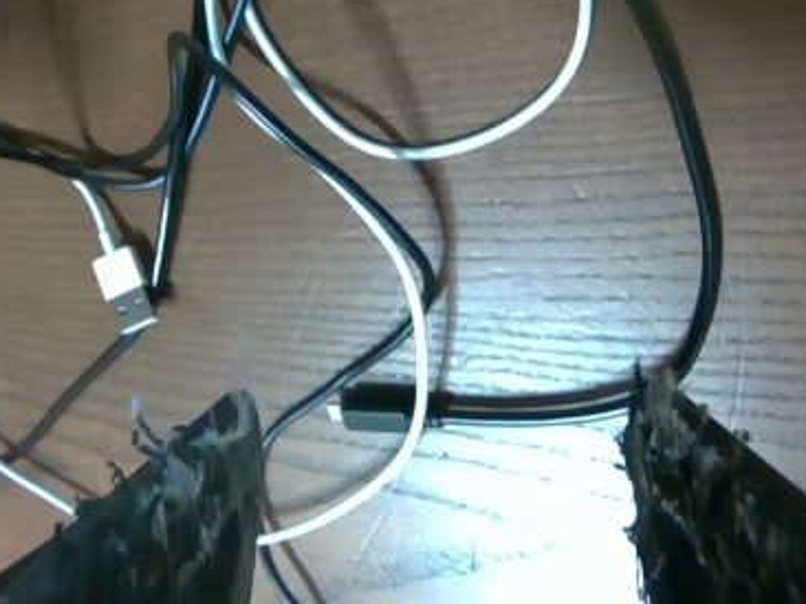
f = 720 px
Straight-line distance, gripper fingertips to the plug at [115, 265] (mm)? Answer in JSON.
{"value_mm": 171}
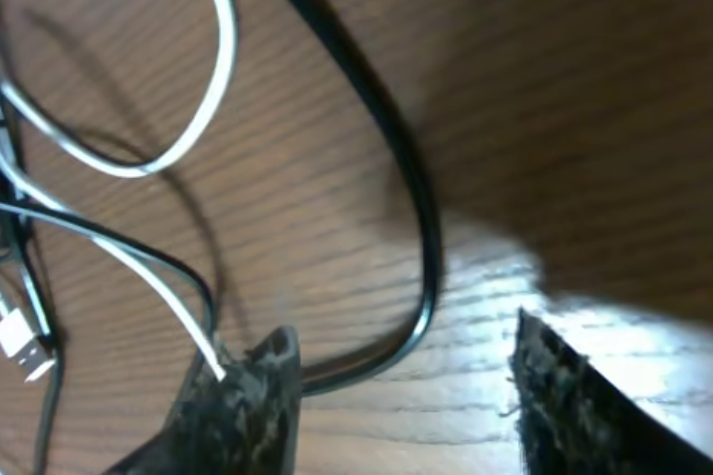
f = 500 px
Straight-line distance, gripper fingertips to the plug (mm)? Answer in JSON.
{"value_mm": 183}
